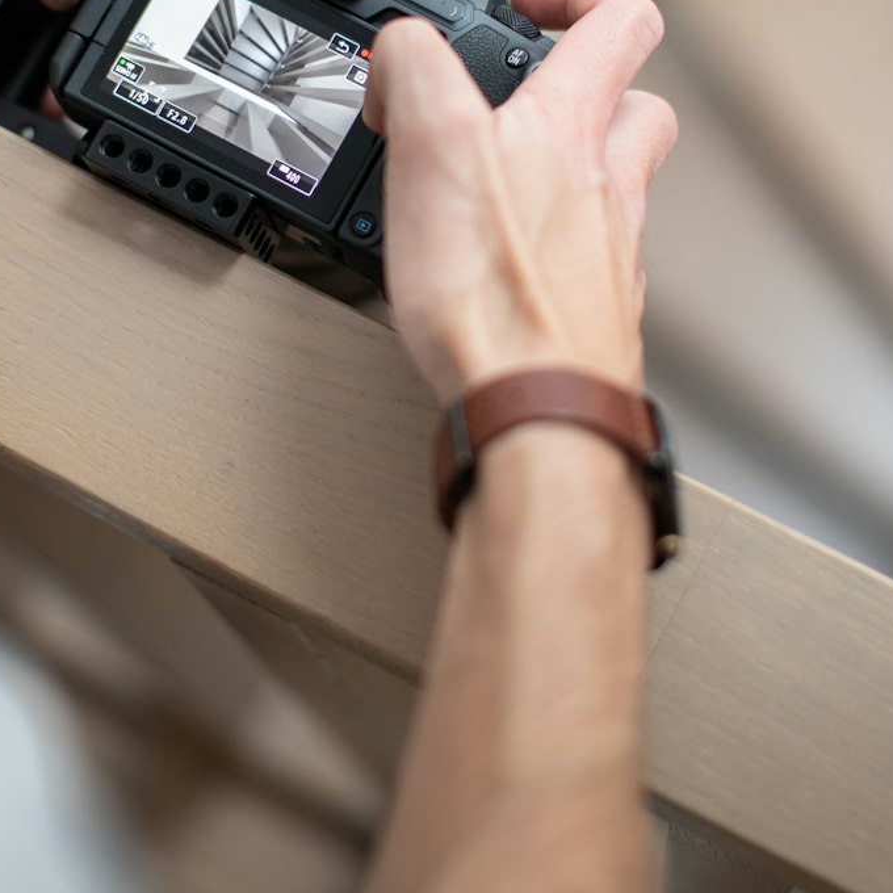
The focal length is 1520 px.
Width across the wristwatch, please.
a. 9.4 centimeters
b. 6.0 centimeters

b

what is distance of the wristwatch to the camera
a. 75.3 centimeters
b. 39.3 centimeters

b

